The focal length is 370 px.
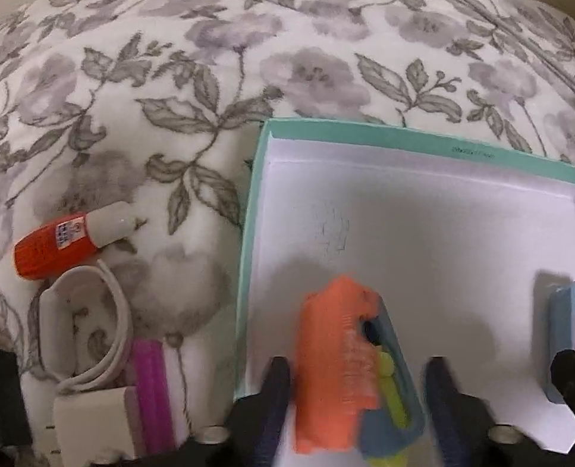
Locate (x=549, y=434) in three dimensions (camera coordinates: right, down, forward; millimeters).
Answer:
(138, 107, 137)

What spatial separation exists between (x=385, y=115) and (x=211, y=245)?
13.0 cm

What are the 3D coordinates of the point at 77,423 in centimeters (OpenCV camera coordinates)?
(-9.5, 7.6, 12.3)

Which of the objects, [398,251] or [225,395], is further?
[398,251]

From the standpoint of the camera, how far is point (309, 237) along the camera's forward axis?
18.1 centimetres

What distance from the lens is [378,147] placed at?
18.6cm

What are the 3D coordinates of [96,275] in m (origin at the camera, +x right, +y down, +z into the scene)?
(-0.094, 0.018, 0.160)

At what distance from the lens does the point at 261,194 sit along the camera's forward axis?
188 millimetres

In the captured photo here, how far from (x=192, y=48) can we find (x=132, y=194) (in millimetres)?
120

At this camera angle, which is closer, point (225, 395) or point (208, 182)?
point (225, 395)

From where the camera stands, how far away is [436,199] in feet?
0.622

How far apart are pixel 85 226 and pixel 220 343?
0.091 metres

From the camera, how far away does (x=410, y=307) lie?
16.7 cm

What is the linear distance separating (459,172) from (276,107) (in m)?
0.115

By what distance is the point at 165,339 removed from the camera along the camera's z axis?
163 millimetres

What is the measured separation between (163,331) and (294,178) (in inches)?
4.02

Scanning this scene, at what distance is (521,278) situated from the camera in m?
0.172

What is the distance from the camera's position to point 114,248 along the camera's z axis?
0.181m

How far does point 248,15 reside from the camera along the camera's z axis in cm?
25.3

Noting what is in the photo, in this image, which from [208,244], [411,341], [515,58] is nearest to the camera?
[411,341]

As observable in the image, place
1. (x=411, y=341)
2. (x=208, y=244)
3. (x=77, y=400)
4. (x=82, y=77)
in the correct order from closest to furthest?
(x=77, y=400) < (x=411, y=341) < (x=208, y=244) < (x=82, y=77)

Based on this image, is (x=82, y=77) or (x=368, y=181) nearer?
(x=368, y=181)

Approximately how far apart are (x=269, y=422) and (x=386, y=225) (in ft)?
0.410
